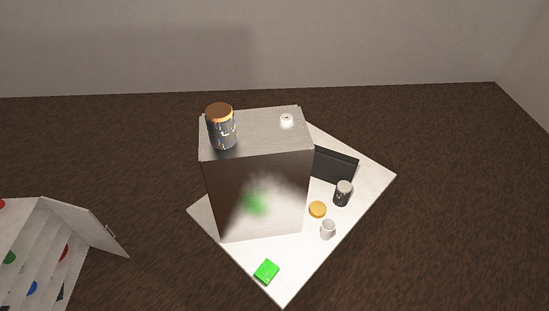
[request] From the viewpoint of this shot, is the spot at <472, 272> under 0.9 m away?
[reply] no
[request] Q: distance between the spot at <252, 201> and the gear at pixel <286, 118>, in m? Digits only.
[reply] 0.34
[request] Does the camera see the jar at pixel <221, 125> from a shorter distance than the gear at pixel <286, 118>?
[reply] yes
[request] How far away from the viewer does the can at pixel <317, 209> sit, in m? Digits only.
[reply] 1.39
[request] Compare the depth of the spot at <237, 210> and the spot at <187, 185>. Which is farther?
[reply] spot at <187, 185>
